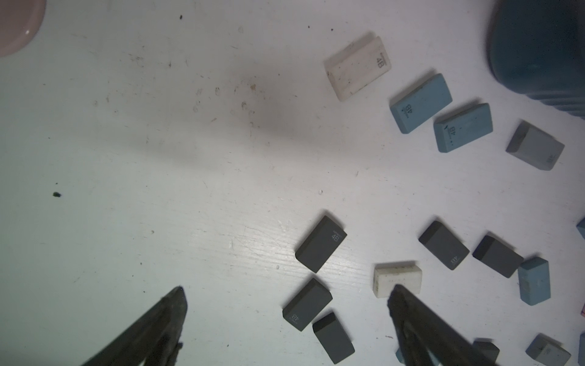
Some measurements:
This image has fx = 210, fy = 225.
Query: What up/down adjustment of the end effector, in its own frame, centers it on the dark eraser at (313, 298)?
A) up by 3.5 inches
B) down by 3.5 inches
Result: B
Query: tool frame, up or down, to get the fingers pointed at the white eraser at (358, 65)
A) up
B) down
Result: A
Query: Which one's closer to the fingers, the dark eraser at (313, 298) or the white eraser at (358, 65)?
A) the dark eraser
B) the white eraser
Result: A
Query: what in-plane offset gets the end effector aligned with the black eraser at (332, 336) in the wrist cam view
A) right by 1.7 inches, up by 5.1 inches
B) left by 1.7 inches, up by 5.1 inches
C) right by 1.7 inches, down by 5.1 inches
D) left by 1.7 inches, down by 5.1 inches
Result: C
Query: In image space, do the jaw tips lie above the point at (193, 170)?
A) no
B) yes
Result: A
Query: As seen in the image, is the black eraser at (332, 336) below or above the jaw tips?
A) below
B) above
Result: A
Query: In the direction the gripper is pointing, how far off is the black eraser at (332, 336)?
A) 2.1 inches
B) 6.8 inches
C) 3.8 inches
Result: A
